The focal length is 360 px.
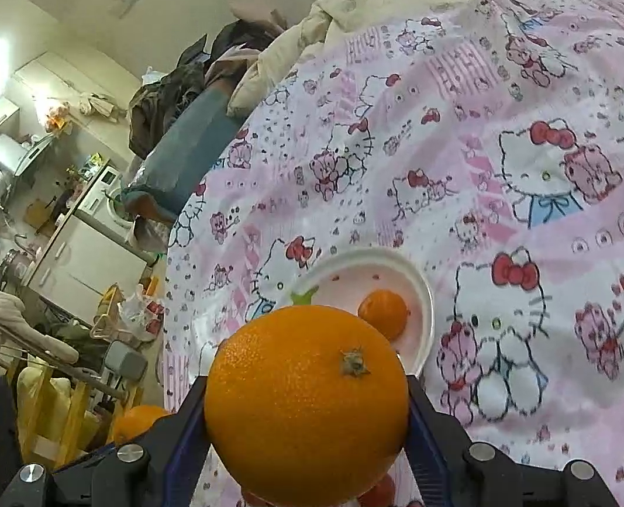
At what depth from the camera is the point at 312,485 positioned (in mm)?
78

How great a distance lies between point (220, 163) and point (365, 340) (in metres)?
0.587

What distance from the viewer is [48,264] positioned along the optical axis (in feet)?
6.641

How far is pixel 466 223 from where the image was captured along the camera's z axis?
0.314 m

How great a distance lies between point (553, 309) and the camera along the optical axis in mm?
207

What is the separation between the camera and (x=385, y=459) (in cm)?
8.4

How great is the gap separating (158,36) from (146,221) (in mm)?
1095

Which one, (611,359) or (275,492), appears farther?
(611,359)

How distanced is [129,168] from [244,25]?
68.5 centimetres

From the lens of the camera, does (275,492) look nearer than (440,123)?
Yes

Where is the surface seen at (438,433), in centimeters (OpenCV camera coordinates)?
(3.1, 4.3, 7.6)

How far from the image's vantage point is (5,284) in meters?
1.876

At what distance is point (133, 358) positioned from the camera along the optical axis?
1.803 metres

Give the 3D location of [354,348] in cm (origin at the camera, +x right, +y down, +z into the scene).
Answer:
(1.1, 2.5, 9.1)

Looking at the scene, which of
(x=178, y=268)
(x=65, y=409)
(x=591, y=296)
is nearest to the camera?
(x=591, y=296)

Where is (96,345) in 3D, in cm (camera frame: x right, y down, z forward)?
(-142.1, 57.2, 201.7)

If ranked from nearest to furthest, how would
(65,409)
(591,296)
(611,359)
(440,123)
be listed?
(611,359) → (591,296) → (440,123) → (65,409)

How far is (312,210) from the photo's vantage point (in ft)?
1.633

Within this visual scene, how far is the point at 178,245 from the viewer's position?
57.1 cm

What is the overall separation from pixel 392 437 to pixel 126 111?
3470mm

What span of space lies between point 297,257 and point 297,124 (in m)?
0.319

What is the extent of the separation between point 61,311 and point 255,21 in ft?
6.921

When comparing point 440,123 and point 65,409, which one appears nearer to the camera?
point 440,123
